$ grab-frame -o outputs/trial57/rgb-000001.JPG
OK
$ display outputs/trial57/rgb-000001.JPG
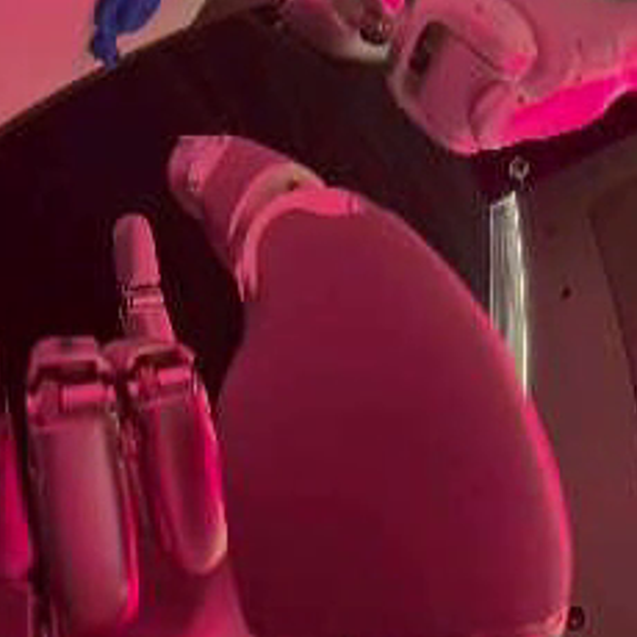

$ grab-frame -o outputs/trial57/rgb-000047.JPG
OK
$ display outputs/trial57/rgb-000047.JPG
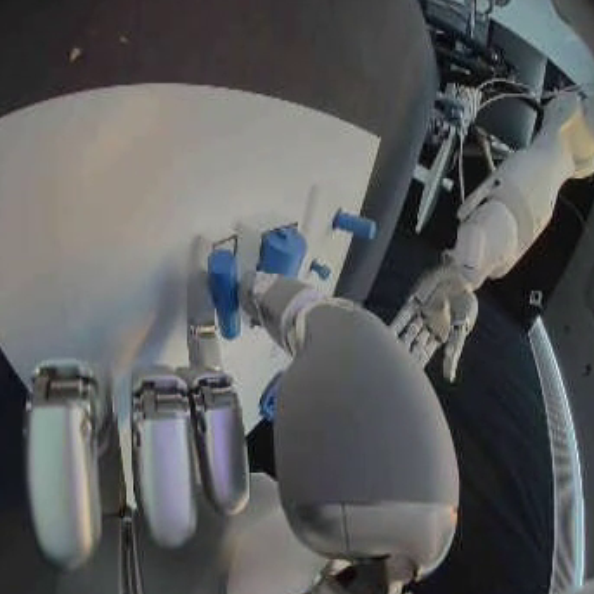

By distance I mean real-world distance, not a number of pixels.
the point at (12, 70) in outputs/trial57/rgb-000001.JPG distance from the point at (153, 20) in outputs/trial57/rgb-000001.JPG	16.2 centimeters
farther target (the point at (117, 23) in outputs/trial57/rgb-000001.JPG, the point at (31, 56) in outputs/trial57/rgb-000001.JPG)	the point at (117, 23) in outputs/trial57/rgb-000001.JPG
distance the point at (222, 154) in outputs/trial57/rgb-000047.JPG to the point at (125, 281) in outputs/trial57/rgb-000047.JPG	7.6 centimeters
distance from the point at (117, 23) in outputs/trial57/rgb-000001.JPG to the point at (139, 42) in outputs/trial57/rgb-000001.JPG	10.7 centimeters
